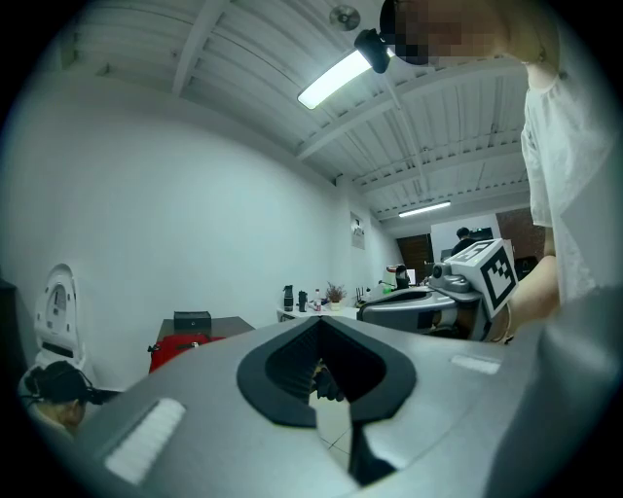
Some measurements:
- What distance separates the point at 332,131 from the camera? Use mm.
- 1392 millimetres
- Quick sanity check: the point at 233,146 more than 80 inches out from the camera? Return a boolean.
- false
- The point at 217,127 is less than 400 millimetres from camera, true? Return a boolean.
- false
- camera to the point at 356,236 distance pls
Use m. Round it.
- 2.27 metres
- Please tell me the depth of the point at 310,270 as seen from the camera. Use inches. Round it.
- 69 inches
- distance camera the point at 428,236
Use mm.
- 4695 millimetres
